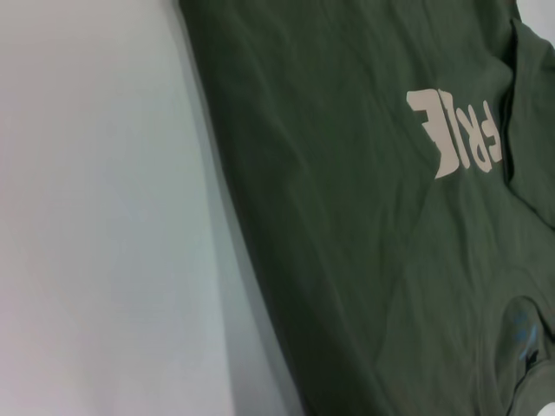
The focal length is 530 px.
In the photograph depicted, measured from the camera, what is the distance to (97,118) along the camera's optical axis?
0.16 m

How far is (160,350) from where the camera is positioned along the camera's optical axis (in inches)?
6.15

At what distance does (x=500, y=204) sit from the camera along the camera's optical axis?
38.8 cm

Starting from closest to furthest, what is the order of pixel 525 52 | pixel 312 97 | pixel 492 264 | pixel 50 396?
pixel 50 396
pixel 312 97
pixel 492 264
pixel 525 52

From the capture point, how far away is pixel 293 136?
215 mm

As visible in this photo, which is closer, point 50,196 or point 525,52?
point 50,196

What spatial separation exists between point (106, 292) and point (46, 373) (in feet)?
0.09

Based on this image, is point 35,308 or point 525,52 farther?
point 525,52

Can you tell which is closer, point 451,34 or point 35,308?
point 35,308

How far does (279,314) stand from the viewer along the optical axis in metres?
0.19

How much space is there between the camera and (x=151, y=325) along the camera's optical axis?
0.16m

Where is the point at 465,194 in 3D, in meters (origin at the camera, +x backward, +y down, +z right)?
(-0.341, -0.011, 0.124)

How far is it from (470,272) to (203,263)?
0.20 m

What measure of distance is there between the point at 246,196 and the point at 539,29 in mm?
588

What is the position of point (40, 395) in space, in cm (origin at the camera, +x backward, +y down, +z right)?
(-12.9, 4.5, -5.6)

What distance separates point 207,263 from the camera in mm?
176

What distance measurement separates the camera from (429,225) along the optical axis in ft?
0.96

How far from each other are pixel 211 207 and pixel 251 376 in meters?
0.06

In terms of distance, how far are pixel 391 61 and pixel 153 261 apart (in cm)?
20.5

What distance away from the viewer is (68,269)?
141 millimetres

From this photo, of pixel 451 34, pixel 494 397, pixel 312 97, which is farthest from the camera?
pixel 451 34

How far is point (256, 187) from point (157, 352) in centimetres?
7.0

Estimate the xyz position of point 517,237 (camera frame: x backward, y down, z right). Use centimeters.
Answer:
(-39.6, 1.9, 18.2)
